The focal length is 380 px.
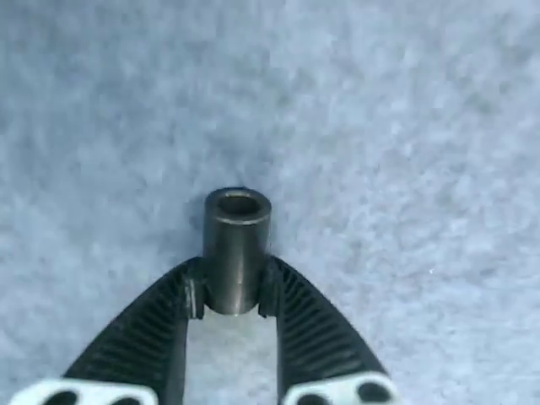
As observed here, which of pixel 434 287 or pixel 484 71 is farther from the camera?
pixel 434 287

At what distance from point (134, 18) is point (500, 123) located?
89mm

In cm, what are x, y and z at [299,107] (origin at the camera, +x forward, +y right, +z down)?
(9.3, 0.9, -2.2)

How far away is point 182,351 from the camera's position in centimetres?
9.4

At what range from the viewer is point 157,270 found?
12.1cm

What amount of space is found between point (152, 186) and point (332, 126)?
1.99 inches

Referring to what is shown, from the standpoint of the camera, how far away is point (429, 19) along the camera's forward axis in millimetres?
83

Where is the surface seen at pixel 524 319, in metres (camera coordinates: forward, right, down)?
(0.129, 0.088, 0.041)

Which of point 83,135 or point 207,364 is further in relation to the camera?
point 207,364

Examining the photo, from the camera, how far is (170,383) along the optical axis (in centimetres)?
7.9

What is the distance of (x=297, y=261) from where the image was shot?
0.389 ft

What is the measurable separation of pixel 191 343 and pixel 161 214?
0.056 meters

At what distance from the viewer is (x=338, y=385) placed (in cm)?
7.7

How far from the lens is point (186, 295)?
106 mm

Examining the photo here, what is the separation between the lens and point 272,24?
0.084 metres

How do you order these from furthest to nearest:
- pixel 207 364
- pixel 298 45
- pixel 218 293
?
pixel 207 364, pixel 218 293, pixel 298 45

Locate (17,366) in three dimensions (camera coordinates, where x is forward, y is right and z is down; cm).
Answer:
(14.7, -9.5, 6.5)

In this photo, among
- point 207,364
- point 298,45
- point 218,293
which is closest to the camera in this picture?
point 298,45

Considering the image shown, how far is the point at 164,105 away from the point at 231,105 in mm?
16

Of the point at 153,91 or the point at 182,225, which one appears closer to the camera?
the point at 153,91

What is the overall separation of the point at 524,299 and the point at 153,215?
120 mm

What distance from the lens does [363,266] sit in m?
0.119

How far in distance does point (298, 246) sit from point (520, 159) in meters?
0.063
